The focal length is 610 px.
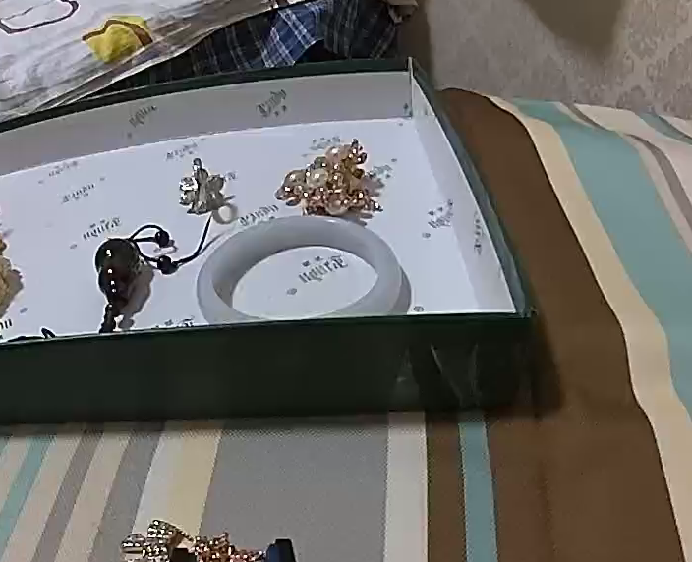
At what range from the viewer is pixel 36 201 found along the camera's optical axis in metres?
0.284

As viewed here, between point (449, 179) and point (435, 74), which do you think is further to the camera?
point (435, 74)

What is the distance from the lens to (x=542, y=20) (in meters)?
0.755

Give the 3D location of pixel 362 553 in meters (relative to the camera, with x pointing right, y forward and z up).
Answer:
(0.005, 0.128, -0.062)

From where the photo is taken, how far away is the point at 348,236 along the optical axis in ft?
0.724

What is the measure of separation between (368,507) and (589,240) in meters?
0.145

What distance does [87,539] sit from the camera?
0.131 meters

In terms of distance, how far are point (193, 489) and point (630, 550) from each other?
11.3 centimetres

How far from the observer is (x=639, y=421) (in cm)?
15.4

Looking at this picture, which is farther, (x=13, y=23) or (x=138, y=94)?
(x=13, y=23)

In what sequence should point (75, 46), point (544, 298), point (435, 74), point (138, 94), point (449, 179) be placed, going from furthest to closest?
1. point (435, 74)
2. point (75, 46)
3. point (138, 94)
4. point (449, 179)
5. point (544, 298)

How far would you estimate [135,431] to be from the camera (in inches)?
6.27

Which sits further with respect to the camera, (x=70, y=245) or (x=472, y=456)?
(x=70, y=245)

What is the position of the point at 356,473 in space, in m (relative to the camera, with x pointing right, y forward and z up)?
(0.003, 0.147, -0.048)

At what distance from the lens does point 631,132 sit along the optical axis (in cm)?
35.8

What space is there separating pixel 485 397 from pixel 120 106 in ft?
0.831

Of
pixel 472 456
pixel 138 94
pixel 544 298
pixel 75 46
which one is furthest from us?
pixel 75 46

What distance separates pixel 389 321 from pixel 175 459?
0.068 meters

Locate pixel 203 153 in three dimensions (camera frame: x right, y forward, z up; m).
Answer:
(-0.070, 0.302, 0.068)

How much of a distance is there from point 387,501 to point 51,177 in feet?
0.869

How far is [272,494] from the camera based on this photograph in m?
0.142

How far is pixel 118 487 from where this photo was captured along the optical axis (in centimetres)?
14.4

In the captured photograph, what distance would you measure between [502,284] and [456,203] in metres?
0.066
